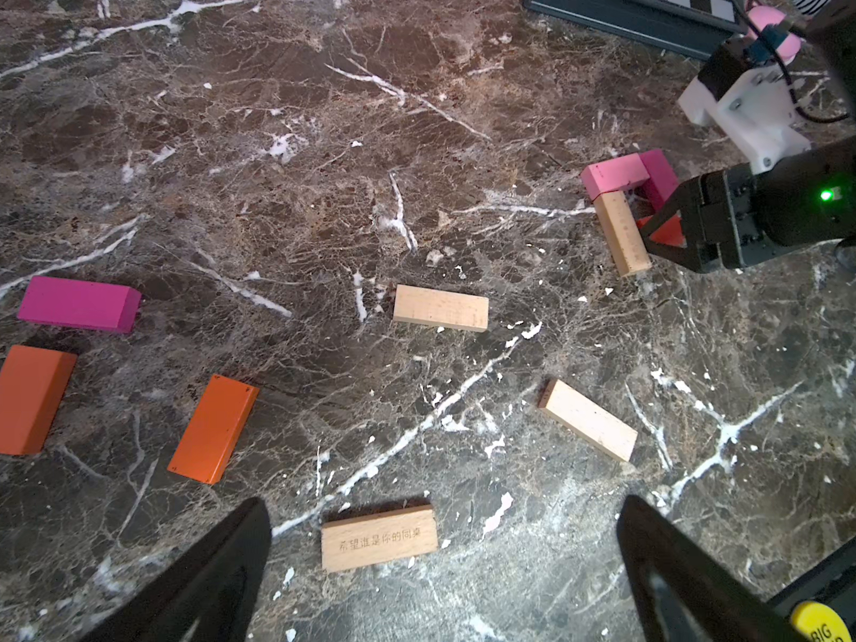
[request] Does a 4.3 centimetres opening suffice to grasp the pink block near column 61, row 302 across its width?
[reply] yes
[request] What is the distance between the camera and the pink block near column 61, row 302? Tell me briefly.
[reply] The pink block near column 61, row 302 lies at roughly 24.0 centimetres from the camera.
